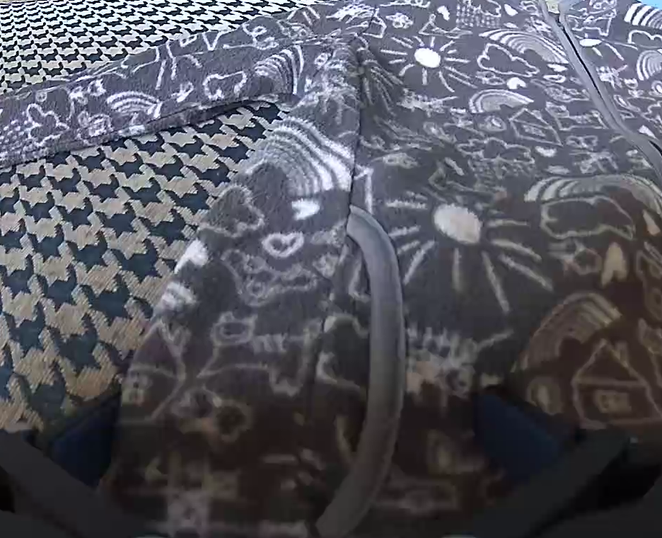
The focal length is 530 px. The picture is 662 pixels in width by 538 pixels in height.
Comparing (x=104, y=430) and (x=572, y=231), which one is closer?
(x=104, y=430)

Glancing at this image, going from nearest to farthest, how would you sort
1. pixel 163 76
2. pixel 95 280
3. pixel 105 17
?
1. pixel 95 280
2. pixel 163 76
3. pixel 105 17

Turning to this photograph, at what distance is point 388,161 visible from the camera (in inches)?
7.94

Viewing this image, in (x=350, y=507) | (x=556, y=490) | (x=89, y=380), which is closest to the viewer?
(x=556, y=490)

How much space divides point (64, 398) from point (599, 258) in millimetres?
187

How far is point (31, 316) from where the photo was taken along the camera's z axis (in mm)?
176

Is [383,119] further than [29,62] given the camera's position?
No

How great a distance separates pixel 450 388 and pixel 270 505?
0.059 metres

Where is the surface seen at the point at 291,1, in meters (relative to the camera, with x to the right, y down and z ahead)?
(-0.033, -0.234, 0.419)

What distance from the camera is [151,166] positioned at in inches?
9.98

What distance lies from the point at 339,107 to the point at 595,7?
31.1cm

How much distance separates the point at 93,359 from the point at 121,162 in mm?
131

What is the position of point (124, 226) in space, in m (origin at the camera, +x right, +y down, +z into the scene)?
(-0.088, -0.018, 0.214)

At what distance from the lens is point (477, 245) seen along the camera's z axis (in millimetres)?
170

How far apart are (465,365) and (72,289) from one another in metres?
0.145

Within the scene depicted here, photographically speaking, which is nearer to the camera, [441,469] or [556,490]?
[556,490]

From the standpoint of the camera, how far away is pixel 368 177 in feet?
0.638

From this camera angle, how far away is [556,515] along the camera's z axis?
6.7cm

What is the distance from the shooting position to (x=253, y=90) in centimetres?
27.1

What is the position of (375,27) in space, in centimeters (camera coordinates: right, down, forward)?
(3.1, -16.0, 32.5)

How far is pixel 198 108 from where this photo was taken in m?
0.270

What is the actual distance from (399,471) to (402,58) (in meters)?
0.252

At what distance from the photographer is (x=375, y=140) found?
0.729ft
